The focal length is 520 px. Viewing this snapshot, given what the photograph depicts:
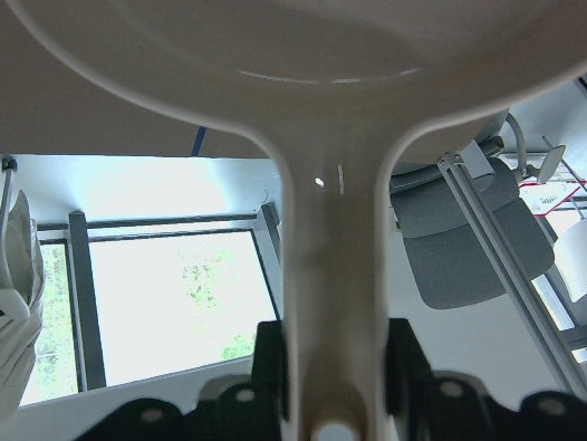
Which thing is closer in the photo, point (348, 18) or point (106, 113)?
point (348, 18)

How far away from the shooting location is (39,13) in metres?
0.140

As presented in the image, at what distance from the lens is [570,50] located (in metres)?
0.152

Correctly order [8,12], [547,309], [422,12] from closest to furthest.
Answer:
[422,12] → [8,12] → [547,309]

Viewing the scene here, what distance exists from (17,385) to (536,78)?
1.657 meters

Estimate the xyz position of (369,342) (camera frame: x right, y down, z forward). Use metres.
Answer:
(0.020, 0.031, 0.134)

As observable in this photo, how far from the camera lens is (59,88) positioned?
55.5 centimetres

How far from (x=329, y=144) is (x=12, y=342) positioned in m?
1.581

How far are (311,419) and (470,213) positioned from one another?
84.1 cm

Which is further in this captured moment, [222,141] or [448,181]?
[448,181]

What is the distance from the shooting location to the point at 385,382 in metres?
0.135

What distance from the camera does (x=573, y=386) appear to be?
0.807 meters

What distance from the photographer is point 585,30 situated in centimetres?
15.6

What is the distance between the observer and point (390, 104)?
160mm

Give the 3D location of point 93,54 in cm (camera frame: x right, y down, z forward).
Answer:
(-5.7, -4.7, 14.7)

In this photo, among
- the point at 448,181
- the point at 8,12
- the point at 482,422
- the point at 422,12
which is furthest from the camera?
the point at 448,181

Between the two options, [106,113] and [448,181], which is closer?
[106,113]

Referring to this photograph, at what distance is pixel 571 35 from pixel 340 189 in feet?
0.298

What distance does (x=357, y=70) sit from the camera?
190 millimetres

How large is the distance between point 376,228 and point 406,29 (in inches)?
3.47

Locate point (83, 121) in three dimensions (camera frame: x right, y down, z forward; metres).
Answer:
(-0.243, -0.115, 0.602)

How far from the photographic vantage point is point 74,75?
546 millimetres

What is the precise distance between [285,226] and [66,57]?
0.073 meters
